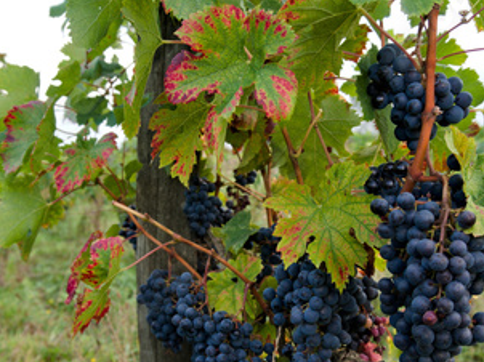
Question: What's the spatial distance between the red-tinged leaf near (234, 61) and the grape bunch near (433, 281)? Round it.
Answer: roughly 0.27 m

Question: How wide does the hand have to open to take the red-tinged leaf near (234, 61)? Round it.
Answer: roughly 0.10 m

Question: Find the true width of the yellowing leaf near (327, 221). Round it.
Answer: roughly 0.11 m

